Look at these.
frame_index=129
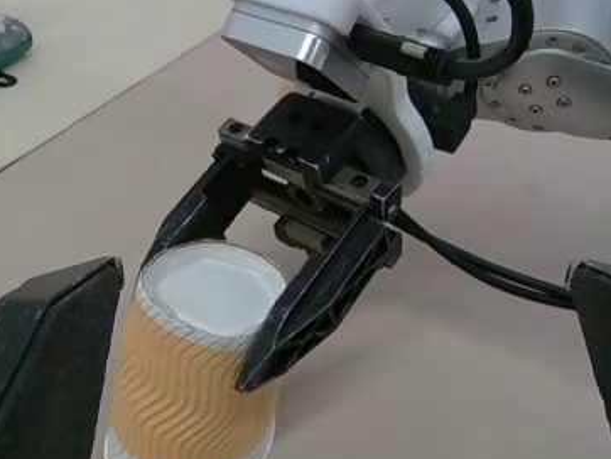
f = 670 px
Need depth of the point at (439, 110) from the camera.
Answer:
278 mm
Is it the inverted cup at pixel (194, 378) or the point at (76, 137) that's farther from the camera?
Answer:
the point at (76, 137)
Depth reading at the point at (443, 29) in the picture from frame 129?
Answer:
273 mm
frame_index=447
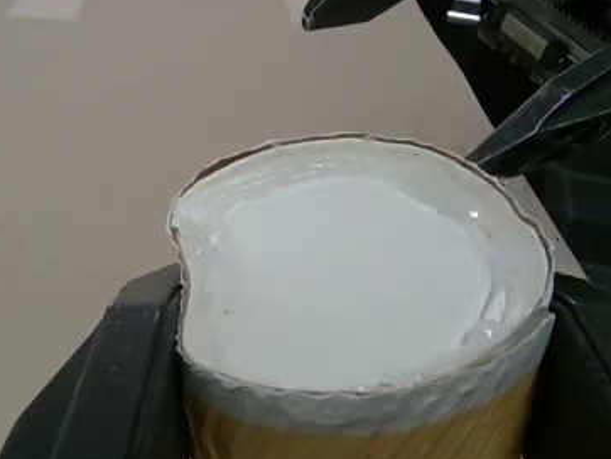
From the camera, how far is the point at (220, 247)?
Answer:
85 mm
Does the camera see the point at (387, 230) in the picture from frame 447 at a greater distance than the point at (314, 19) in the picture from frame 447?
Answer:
no
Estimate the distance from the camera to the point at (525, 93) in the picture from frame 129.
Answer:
290 mm
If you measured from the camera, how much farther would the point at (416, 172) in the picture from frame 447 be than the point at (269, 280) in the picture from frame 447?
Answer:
22 mm
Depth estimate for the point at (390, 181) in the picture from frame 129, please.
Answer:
253 mm
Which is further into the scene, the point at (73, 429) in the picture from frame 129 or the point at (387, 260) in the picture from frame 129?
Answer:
the point at (387, 260) in the picture from frame 129
